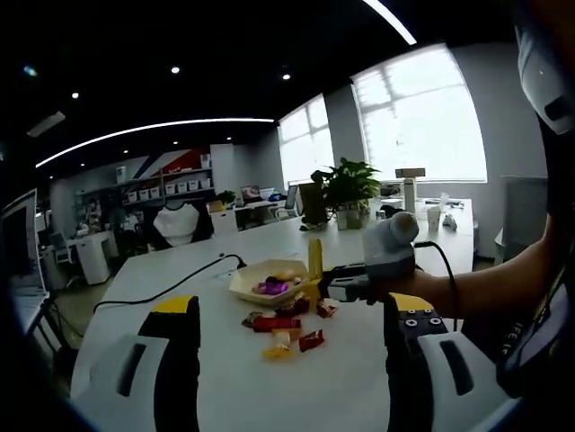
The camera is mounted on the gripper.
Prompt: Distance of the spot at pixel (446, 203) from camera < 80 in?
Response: yes

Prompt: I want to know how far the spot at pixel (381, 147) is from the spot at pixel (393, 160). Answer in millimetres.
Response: 260 mm

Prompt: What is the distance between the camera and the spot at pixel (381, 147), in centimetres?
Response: 228.8 cm

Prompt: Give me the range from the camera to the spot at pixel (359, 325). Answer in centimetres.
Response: 26.9 cm

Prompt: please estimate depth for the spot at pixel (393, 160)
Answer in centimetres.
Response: 219.1 cm

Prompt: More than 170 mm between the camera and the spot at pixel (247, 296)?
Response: yes

